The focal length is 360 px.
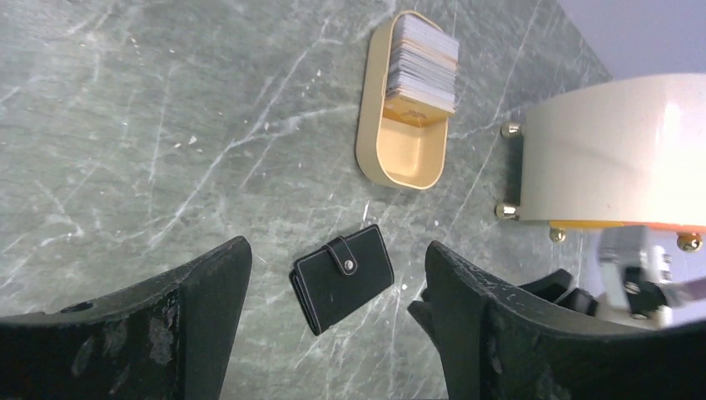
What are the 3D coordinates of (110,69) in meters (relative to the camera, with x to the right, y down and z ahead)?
(-0.180, -0.099, 0.264)

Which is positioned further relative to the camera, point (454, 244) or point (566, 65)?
point (566, 65)

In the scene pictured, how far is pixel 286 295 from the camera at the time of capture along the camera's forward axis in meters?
0.348

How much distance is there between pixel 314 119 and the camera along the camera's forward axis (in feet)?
1.198

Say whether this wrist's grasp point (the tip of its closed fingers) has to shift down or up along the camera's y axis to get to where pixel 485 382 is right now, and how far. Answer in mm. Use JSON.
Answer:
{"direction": "down", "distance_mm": 25}

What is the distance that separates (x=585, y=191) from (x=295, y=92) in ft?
1.157

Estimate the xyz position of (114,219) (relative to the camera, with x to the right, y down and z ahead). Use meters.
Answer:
(-0.178, 0.013, 0.267)

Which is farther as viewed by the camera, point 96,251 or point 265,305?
point 265,305

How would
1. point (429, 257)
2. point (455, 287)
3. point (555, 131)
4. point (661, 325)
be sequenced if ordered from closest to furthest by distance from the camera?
point (455, 287)
point (429, 257)
point (661, 325)
point (555, 131)

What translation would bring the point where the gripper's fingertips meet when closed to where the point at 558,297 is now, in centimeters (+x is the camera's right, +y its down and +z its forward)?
(14.8, 4.9, 9.7)

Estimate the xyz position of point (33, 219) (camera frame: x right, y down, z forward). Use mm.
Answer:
(-215, 12, 240)

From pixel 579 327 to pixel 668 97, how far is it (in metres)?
0.464

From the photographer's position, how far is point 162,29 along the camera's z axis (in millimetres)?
284

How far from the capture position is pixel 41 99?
24.2 centimetres

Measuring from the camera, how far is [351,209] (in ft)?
1.288

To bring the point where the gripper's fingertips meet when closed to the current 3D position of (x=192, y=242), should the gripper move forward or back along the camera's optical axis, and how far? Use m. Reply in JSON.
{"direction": "forward", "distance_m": 0.149}

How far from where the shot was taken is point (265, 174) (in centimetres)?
33.5

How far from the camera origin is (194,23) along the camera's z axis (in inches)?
11.74

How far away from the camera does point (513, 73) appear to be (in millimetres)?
579

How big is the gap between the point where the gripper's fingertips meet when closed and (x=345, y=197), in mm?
240

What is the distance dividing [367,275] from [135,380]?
321 mm

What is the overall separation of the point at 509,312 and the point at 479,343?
1.6cm

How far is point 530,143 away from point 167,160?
47.0 centimetres

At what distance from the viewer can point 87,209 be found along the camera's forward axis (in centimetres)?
25.7

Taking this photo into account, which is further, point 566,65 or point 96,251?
point 566,65

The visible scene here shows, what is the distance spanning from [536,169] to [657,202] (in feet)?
0.471

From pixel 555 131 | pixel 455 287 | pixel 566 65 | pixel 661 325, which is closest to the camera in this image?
pixel 455 287
